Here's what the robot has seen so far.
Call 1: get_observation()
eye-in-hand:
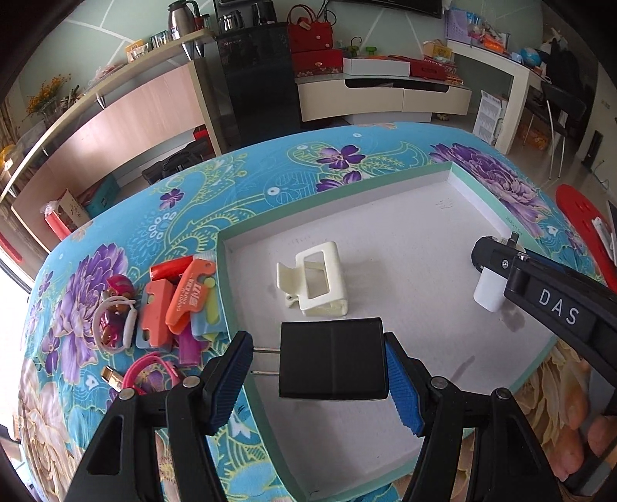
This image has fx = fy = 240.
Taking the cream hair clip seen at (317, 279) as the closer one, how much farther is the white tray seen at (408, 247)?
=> 36 mm
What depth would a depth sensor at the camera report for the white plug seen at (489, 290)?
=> 139 mm
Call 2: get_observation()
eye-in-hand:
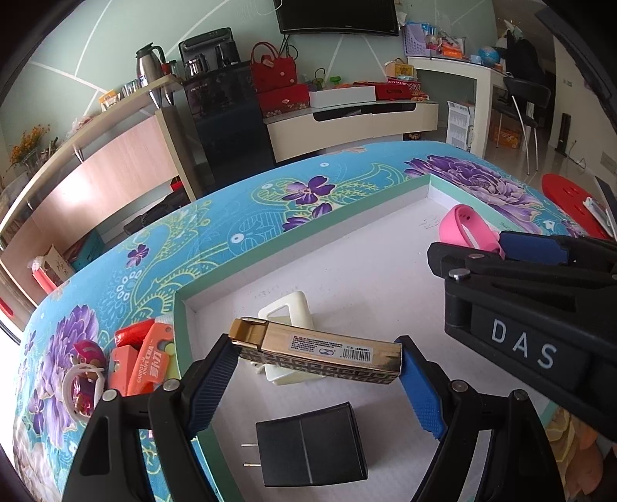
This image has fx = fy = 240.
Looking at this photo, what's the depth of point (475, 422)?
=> 48 mm
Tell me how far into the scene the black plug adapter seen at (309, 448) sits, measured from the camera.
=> 89 mm
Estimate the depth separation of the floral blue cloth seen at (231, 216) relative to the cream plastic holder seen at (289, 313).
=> 132 mm
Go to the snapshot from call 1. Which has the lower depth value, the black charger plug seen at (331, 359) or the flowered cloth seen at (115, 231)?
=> the black charger plug
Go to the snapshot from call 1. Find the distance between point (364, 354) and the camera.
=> 104 mm
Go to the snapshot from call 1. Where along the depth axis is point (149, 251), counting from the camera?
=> 240 mm
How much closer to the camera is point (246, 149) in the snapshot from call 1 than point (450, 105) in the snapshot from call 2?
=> 809 mm
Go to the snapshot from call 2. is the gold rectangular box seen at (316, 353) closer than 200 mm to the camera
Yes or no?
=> yes
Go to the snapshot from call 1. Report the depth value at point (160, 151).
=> 1172 mm
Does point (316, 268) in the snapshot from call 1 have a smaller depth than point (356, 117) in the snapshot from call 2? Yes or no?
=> yes
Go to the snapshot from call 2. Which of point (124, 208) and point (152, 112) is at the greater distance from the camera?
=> point (124, 208)
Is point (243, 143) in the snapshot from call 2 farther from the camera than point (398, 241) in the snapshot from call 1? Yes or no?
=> yes
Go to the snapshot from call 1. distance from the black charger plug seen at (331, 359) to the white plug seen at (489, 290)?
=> 129 mm
